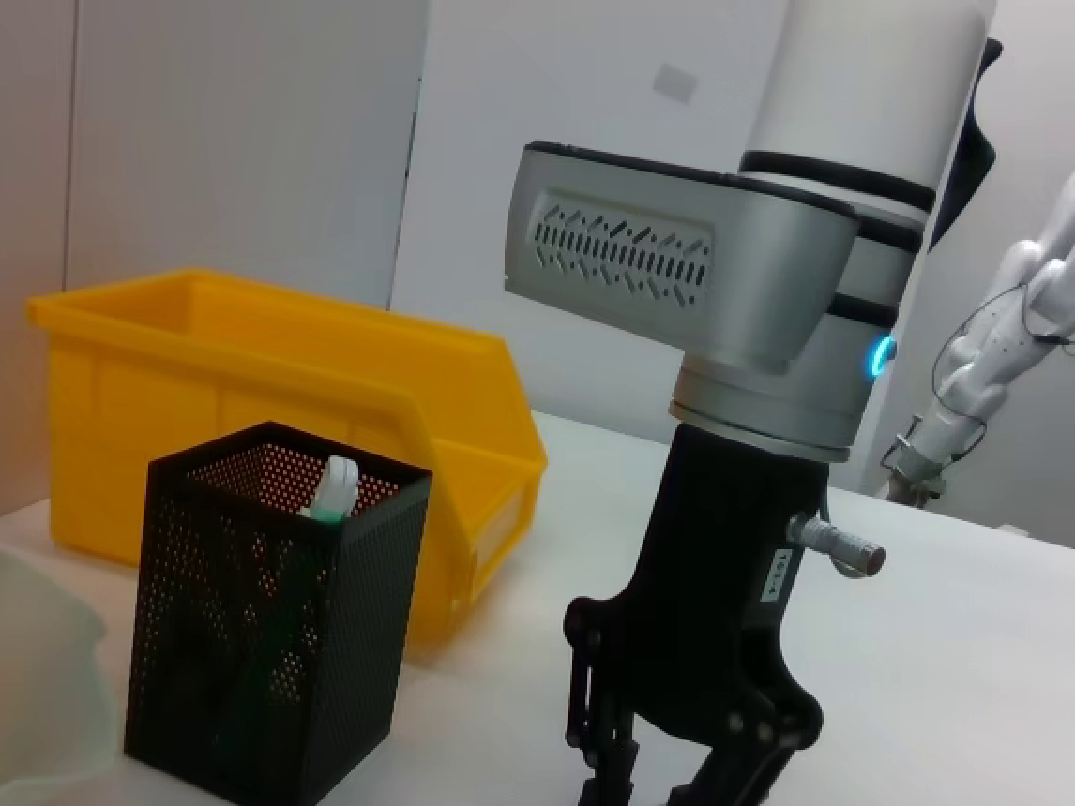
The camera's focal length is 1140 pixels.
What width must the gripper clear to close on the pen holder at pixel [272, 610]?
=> ~96 millimeters.
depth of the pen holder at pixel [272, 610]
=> ~363 millimeters.
